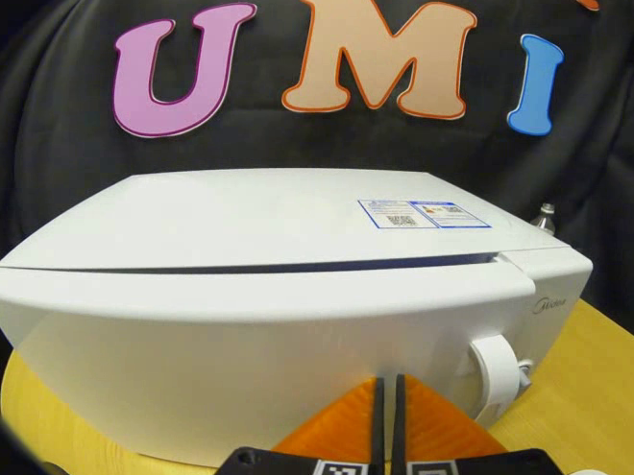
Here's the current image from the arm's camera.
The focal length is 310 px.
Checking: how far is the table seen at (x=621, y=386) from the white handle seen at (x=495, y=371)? 38.2 cm
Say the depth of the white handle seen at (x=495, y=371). 11.2 cm
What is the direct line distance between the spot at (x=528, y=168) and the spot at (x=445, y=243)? 60.4 cm
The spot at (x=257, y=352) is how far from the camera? 11.3 cm
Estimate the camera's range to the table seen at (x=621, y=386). 21.4 cm
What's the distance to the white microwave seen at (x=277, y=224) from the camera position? 17.2 cm
